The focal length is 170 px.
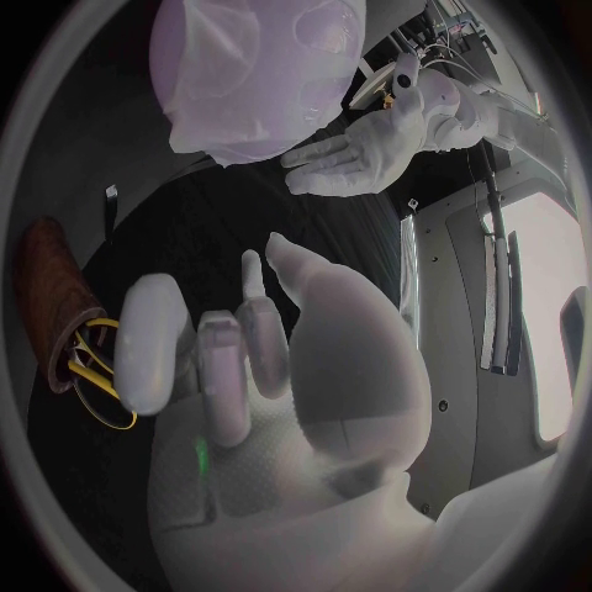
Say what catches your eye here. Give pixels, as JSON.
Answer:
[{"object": "holder", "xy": [49, 295]}]

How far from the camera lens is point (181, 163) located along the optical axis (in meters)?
0.20

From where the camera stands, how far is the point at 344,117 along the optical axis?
5.278ft
